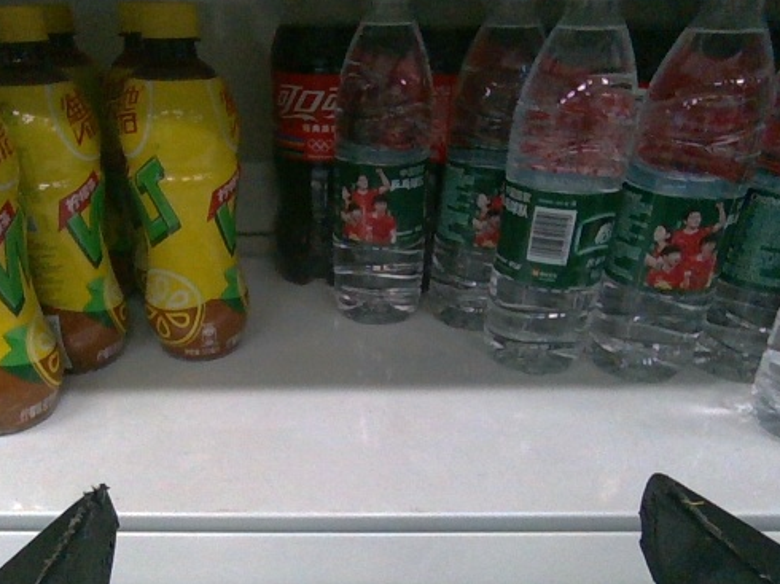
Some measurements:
To be in line with the bottle near (573,128), the fingertips should slide 12.7 cm to the right.
Only counting the approach direction, the bottle near (573,128) is forward of the fingertip plane by 27.7 cm.
The TCP, moving up or down in the tool frame to center on the bottle near (573,128), needs to go 1.3 cm up.
